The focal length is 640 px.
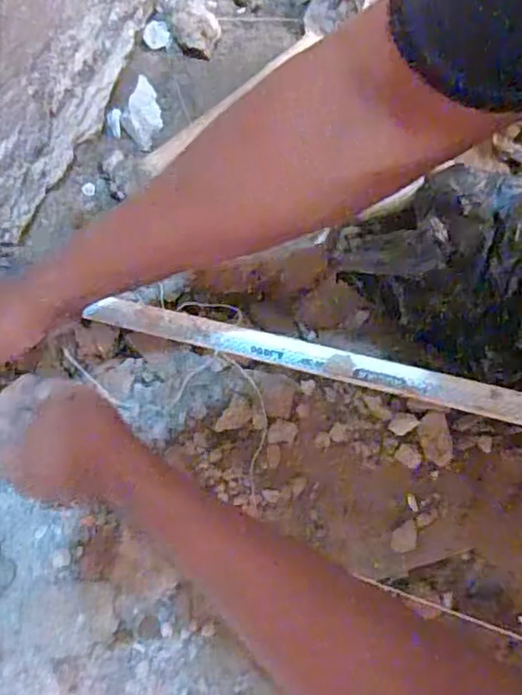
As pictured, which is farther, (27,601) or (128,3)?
(128,3)

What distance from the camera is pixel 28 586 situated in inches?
20.45

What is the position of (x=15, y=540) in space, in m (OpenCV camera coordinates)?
(-0.213, 0.166, 0.540)

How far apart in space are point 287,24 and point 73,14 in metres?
0.32

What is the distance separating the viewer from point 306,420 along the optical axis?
1.947 ft

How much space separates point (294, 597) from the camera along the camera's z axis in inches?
21.26

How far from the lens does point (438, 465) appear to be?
1.881 feet

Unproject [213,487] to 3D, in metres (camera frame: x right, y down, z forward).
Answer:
(-0.044, 0.125, 0.574)

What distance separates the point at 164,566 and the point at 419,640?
0.689 ft

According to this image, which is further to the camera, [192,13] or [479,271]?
[192,13]

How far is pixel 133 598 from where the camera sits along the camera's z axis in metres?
0.52

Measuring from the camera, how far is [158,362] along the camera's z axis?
2.011ft

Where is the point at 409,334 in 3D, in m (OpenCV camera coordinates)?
(0.141, -0.013, 0.630)

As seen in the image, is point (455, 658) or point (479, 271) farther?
point (479, 271)

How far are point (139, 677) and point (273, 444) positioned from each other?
217 millimetres

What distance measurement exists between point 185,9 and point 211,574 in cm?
65.1

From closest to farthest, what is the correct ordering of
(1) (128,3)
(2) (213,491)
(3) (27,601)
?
(3) (27,601) → (2) (213,491) → (1) (128,3)

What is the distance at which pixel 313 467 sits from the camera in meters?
0.58

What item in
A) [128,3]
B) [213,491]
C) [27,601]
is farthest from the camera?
[128,3]

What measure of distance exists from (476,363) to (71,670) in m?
0.43

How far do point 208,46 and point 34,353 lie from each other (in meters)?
0.44

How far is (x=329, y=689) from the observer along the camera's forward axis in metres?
0.51

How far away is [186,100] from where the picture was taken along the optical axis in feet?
2.45
